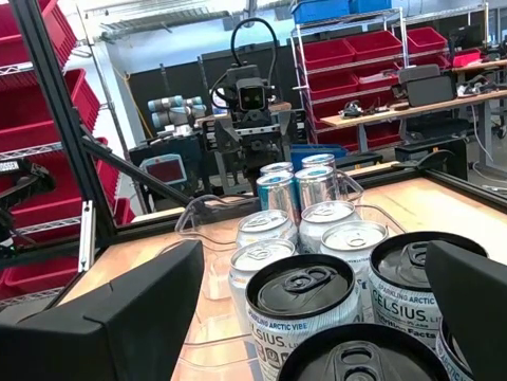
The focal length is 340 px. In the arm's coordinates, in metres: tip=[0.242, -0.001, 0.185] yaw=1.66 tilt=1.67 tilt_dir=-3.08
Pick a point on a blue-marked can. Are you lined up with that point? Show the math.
Blue-marked can: at (276, 186)
Spot straight below the gripper: (340, 366)
Offset right in the picture ≈ -0.033 m
Offset up in the picture ≈ 0.347 m
Picture right, in the arm's axes = (cos(yaw), sin(yaw)) = (cos(1.66), sin(1.66)) = (-0.089, 0.996)
Picture up, in the arm's axes = (-sin(yaw), cos(yaw)) = (-0.996, -0.089)
Move = offset right * picture right + offset up * picture up = -0.033 * (-0.089, 0.996) + 0.347 * (-0.996, -0.089) = (-0.343, -0.064) m
New position = tip + move = (0.242, -0.001) + (-0.343, -0.064) = (-0.101, -0.065) m
Length of the move = sqrt((-0.343)^2 + (-0.064)^2) = 0.349 m
Lined up (within 0.02 m)? 0.349 >= 0.02, so no
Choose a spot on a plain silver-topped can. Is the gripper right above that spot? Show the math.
Plain silver-topped can: at (327, 213)
Spot straight below the gripper: (340, 366)
Offset right in the picture ≈ 0.020 m (as if seen from straight overhead; perspective puts the point's pixel left of the landing spot)
Offset up in the picture ≈ 0.226 m
Picture right, in the arm's axes = (cos(yaw), sin(yaw)) = (cos(1.66), sin(1.66)) = (-0.089, 0.996)
Picture up, in the arm's axes = (-sin(yaw), cos(yaw)) = (-0.996, -0.089)
Move = offset right * picture right + offset up * picture up = 0.020 * (-0.089, 0.996) + 0.226 * (-0.996, -0.089) = (-0.227, 0.000) m
New position = tip + move = (0.242, -0.001) + (-0.227, 0.000) = (0.015, -0.001) m
Length of the move = sqrt((-0.227)^2 + 0.000^2) = 0.227 m
Lined up (within 0.02 m)? 0.227 >= 0.02, so no
